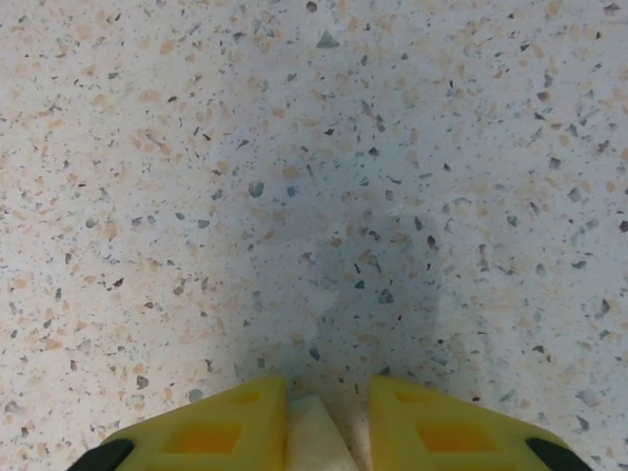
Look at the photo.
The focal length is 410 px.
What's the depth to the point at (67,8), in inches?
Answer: 4.4
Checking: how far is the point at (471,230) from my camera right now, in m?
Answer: 0.092
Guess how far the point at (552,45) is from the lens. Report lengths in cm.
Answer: 9.2
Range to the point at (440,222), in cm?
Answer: 9.3
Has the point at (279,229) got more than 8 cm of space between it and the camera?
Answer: Yes
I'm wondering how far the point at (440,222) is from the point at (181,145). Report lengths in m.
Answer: 0.066
